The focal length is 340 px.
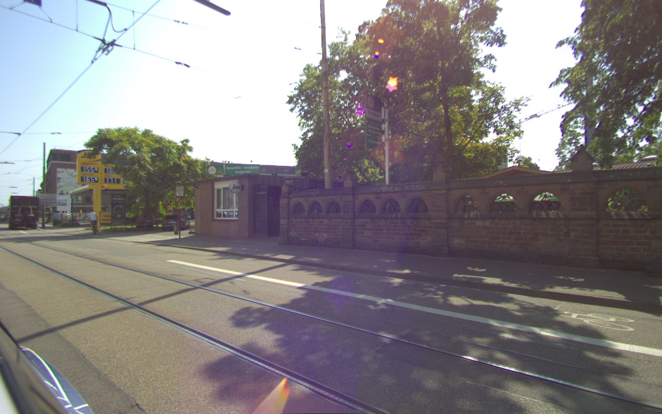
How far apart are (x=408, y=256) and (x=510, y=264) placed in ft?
9.39

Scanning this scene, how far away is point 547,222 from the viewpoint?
8.62 meters

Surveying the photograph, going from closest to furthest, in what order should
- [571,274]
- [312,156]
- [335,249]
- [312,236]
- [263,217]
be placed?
[571,274] < [335,249] < [312,236] < [263,217] < [312,156]

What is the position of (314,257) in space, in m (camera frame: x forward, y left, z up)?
(11.26, 0.36, -1.64)

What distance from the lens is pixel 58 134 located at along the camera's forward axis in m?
17.9

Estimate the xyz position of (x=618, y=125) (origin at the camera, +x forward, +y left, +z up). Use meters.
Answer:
(13.28, -11.28, 3.04)

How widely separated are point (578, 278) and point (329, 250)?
746 cm

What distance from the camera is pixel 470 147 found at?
42.5ft

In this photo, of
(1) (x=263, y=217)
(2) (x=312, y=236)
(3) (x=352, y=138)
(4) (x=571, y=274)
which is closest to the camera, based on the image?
(4) (x=571, y=274)

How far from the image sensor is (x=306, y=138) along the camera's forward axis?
30.2 m

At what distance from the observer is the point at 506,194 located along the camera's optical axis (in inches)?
370

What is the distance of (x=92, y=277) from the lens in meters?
8.30

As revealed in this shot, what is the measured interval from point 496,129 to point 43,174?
2187 inches

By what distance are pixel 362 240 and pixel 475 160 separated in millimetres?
5308

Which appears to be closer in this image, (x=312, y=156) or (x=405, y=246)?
(x=405, y=246)

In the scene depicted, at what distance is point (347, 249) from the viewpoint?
41.0ft

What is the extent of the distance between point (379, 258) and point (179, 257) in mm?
7078

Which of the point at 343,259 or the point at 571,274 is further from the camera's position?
the point at 343,259

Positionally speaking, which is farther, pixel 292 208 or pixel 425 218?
pixel 292 208

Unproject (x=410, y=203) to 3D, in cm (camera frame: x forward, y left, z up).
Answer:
(1129, -278, 8)

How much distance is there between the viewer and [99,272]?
914 centimetres

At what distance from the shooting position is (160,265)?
10.2 metres

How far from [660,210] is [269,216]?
14929mm
